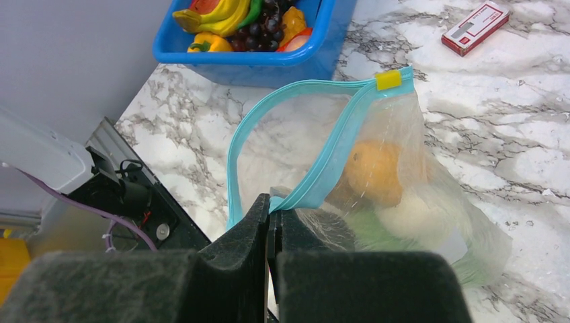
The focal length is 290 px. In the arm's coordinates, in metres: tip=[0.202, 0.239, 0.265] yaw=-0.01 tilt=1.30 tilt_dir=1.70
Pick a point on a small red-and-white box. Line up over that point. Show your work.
Small red-and-white box: pixel (485, 19)
Where the gripper would land: (367, 248)
Gap right in the image ~ 0.185 m
Gap up in the image ~ 0.270 m
Image right, in the arm's axes = (cos(yaw), sin(yaw)) = (cos(-0.01), sin(-0.01)) = (1.000, -0.010)
Image up, in the arm's axes = (-sin(yaw), cos(yaw)) = (0.010, 1.000)
Move = gap right * image right + gap up * image up = 0.185 * (1.000, -0.010) + 0.270 * (0.010, 1.000) = (0.188, 0.268) m
Target = tip + move = (0.202, 0.239) + (0.188, 0.268) = (0.390, 0.507) m
Distance to move = sqrt(0.188**2 + 0.268**2) = 0.327 m
Lined up before moving (within 0.02 m)? 0.327 >= 0.02, so no
